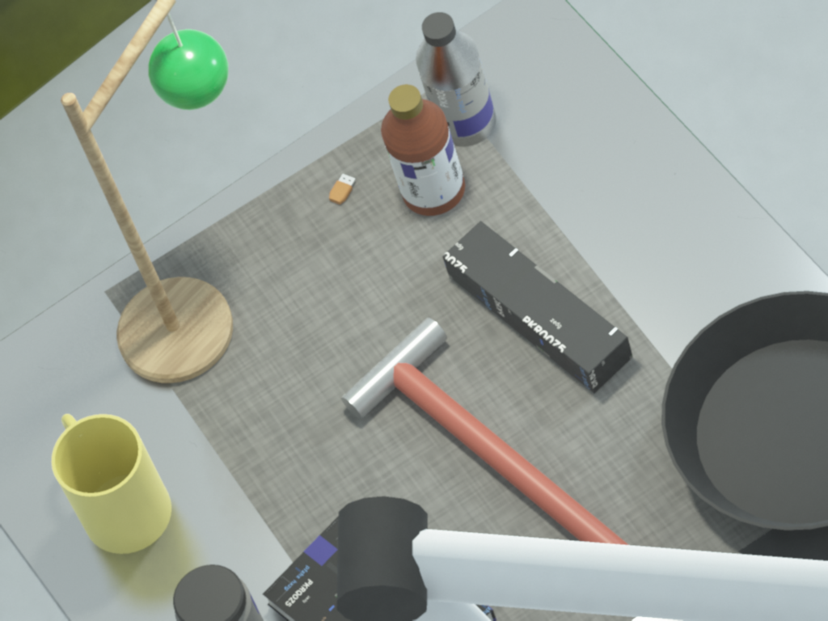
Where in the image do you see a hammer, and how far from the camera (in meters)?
(468, 429), 3.229 meters

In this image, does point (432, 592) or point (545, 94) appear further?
point (545, 94)

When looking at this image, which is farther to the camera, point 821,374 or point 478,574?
point 821,374

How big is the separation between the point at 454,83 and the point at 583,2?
112.1 cm

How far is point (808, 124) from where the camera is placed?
427.4 cm

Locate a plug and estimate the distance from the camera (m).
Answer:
(341, 189), 3.406 m

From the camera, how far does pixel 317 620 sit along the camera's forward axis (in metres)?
3.161

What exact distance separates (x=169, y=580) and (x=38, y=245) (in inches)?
47.86

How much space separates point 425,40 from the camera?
330.5 centimetres

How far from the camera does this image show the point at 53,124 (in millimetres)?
4470

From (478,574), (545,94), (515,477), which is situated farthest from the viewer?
(545,94)

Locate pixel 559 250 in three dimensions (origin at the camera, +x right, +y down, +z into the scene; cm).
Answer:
(13.5, -5.6, 333.8)

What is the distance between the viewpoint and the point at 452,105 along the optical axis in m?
3.356

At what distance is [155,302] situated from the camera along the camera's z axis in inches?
130.26

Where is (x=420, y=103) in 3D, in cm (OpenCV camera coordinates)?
(0.6, -18.8, 326.6)

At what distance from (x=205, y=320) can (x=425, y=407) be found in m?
0.239

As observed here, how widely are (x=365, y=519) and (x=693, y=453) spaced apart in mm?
690

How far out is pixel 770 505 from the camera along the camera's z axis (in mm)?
3160

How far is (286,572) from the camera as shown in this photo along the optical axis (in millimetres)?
3191
